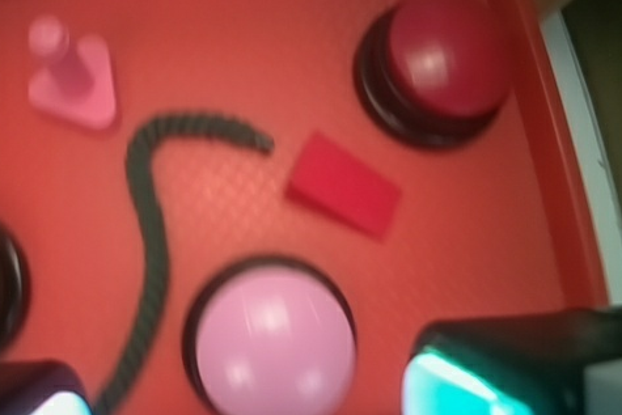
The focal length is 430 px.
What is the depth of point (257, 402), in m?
0.19
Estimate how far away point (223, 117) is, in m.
0.23
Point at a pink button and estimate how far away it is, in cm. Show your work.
Pixel: (275, 342)
Opposite edges: (195, 350), (354, 350)
Apparent size = 354 - 195 = 159 px
Real size ≈ 7.1 cm
Distance from the camera = focal length × real size / apparent size = 430 × 7.1 / 159 = 19.2 cm
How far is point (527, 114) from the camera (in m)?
0.24
